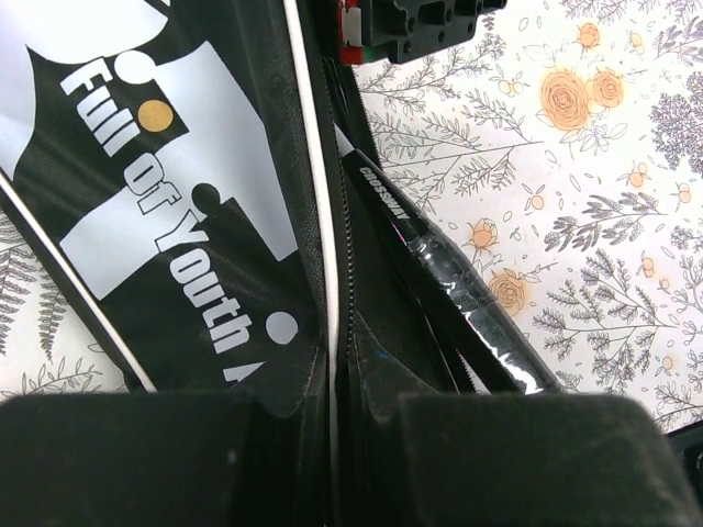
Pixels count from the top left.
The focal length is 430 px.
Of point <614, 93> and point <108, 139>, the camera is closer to point <108, 139>.
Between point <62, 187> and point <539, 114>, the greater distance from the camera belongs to point <539, 114>.
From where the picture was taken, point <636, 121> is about 30.6 cm away.
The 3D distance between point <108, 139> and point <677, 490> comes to 20.8 cm.
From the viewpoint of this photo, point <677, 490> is 2.9 cm away.
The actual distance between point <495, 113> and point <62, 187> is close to 24.3 cm.
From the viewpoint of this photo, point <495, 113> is 27.1 cm away.
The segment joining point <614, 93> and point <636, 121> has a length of 2.6 cm.
